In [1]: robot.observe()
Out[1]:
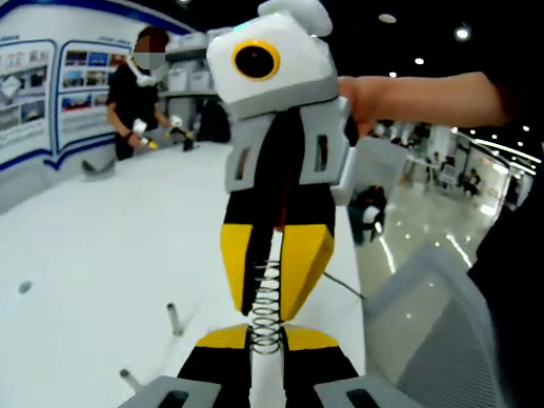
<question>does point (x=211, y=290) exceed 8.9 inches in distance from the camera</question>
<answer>yes</answer>
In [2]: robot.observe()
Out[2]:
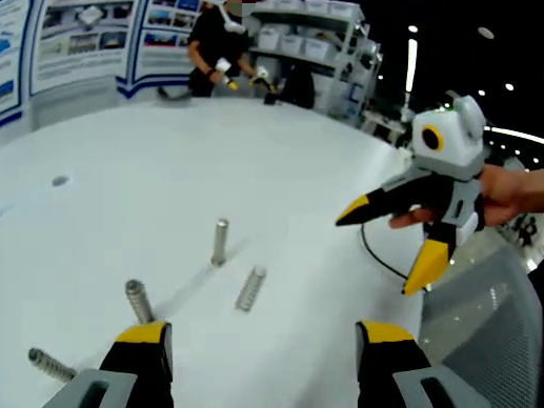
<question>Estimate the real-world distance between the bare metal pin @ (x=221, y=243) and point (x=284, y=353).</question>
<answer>~4.9 inches</answer>
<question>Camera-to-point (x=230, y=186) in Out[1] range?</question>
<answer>~5.3 inches</answer>
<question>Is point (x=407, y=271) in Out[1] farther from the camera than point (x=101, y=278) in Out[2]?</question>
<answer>yes</answer>
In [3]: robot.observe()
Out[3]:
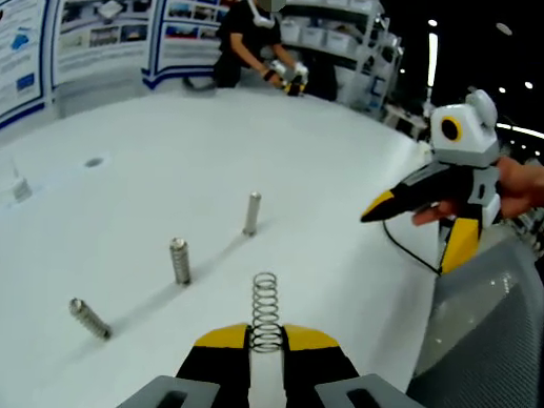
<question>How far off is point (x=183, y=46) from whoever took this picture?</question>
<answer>~68.2 inches</answer>
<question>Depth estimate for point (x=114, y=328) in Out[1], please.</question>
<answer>~8.7 inches</answer>
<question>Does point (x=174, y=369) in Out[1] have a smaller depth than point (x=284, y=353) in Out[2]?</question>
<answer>no</answer>
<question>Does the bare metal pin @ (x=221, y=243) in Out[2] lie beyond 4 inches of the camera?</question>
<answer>yes</answer>
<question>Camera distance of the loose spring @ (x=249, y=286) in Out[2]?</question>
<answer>~8.5 inches</answer>
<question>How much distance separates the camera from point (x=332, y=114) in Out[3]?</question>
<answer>~44.2 inches</answer>
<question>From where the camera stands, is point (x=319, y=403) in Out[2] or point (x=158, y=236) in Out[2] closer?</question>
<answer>point (x=319, y=403) in Out[2]</answer>
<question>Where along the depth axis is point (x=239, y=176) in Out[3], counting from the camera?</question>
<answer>~15.1 inches</answer>
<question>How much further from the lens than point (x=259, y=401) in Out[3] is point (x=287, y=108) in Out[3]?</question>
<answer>~32.1 inches</answer>
